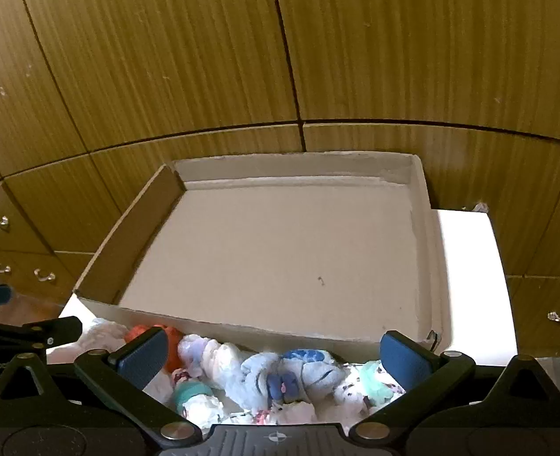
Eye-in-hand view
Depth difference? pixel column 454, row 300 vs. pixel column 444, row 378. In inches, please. Relative to pixel column 444, row 378, pixel column 454, row 300 is further back by 7.7 inches.
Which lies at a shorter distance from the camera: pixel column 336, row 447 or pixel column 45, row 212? Of pixel column 336, row 447 and pixel column 45, row 212, nearest the camera position is pixel column 336, row 447.
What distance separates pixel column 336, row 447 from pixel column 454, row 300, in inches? As the crow flies, pixel column 336, row 447 to pixel column 454, row 300 is 10.4 inches.
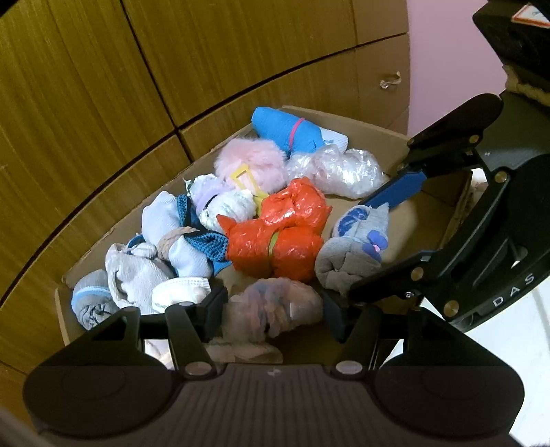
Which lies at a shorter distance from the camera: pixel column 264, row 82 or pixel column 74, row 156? Of pixel column 264, row 82 and pixel column 74, row 156, nearest the camera position is pixel column 74, row 156.
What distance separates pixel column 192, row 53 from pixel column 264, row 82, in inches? As the crow flies, pixel column 192, row 53 to pixel column 264, row 82 is 3.7 inches.
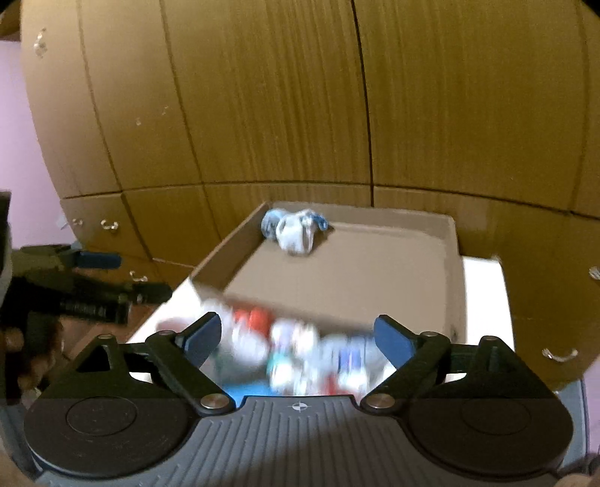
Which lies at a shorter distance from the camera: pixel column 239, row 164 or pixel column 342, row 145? Of pixel column 239, row 164 and pixel column 342, row 145, nearest the camera position is pixel column 342, row 145.
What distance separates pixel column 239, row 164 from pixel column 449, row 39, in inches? As the crow flies, pixel column 239, row 164 to pixel column 449, row 39 is 15.2 inches.
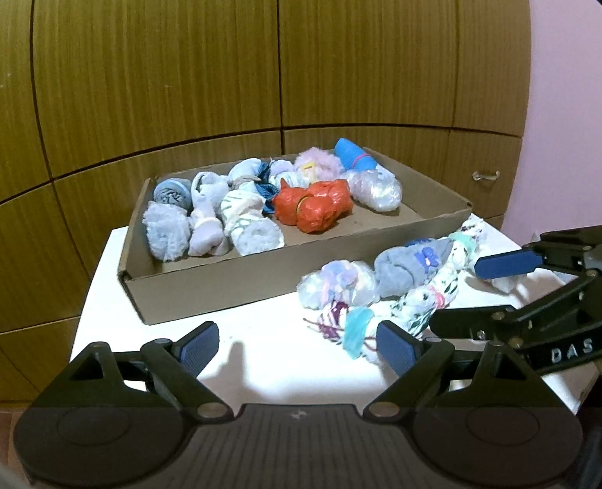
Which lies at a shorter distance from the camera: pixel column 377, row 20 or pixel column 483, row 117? Of pixel column 377, row 20 and pixel column 483, row 117, nearest the camera position is pixel column 377, row 20.
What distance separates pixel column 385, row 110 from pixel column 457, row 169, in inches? As the crow flies, pixel column 385, row 110 to pixel column 457, row 169 is 8.4 inches.
